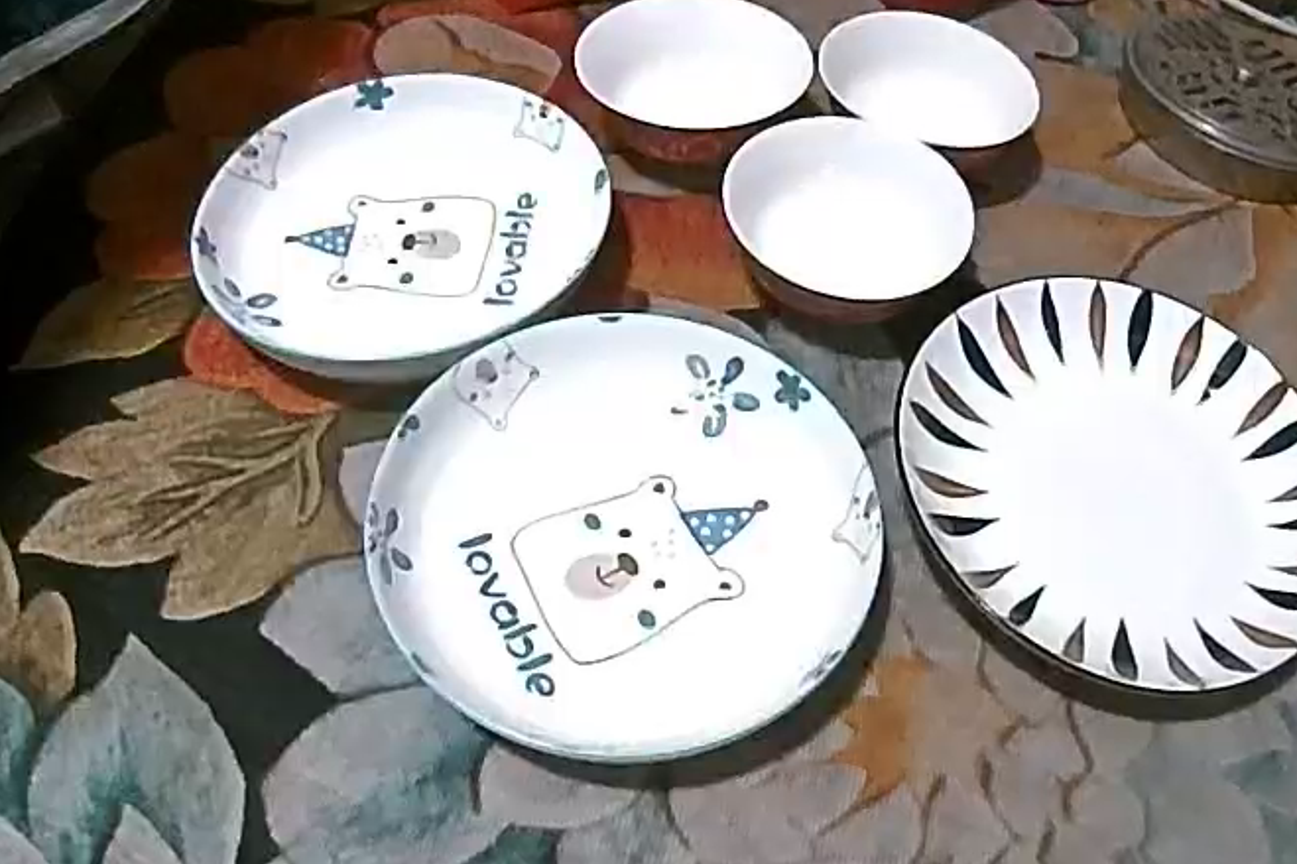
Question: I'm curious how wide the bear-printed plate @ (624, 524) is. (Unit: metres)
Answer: About 0.186 m.

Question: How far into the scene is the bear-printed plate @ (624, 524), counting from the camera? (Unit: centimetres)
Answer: The depth is 46.0 cm.

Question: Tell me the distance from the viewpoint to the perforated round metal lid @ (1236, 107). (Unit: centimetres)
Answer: That's 57.2 cm.

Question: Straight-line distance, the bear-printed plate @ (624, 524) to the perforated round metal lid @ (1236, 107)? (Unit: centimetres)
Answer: Just about 42.2 cm.

